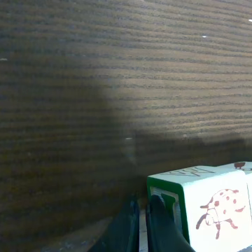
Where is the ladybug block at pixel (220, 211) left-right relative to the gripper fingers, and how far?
1.1 in to the right.
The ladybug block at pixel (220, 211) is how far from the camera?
3.2 in.
